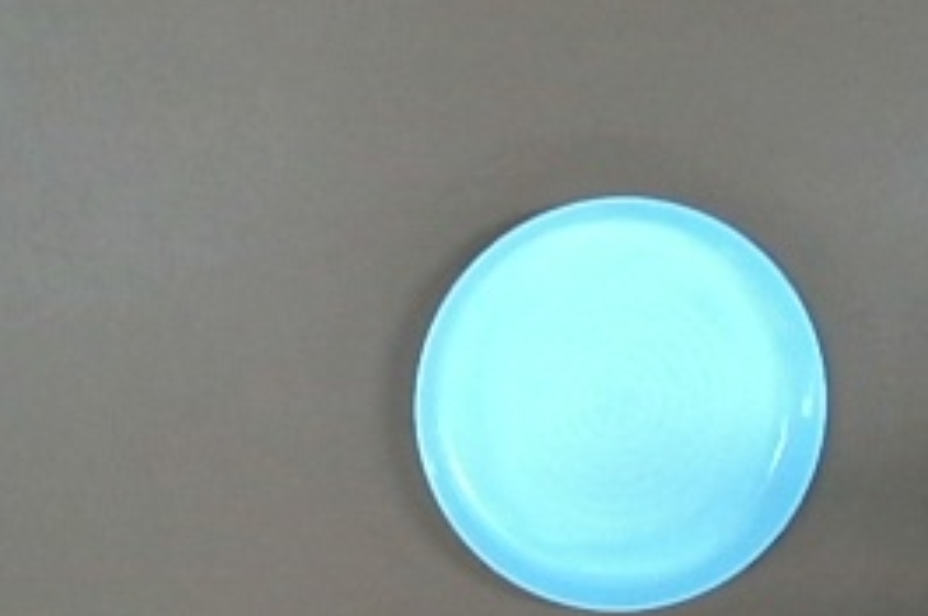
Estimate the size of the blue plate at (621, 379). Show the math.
Physical size: about 18.6 cm
Opposite edges: (474, 551), (766, 259)
Size in the image = sqrt((766 - 474)^2 + (551 - 259)^2) = 413 px
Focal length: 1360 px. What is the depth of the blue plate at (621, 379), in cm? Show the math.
Distance from the camera = focal length * physical size / size in the image = 1360 * 18.6 / 413 = 61.2 cm
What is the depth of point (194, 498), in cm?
61.7
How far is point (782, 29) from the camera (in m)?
0.616
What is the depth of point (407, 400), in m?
0.620
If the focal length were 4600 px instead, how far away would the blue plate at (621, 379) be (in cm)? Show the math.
Distance from the camera = focal length * physical size / size in the image = 4600 * 18.6 / 413 = 207.2 cm
